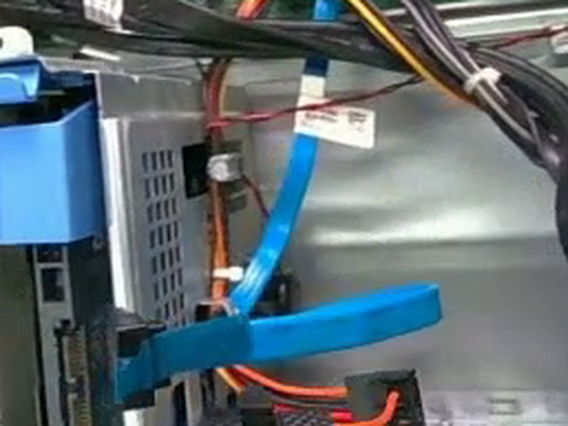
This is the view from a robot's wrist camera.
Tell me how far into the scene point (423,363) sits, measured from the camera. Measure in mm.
341 millimeters, roughly.
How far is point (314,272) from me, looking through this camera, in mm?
Point (314,272) sits about 344 millimeters away.
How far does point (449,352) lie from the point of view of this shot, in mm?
The depth is 338 millimeters.
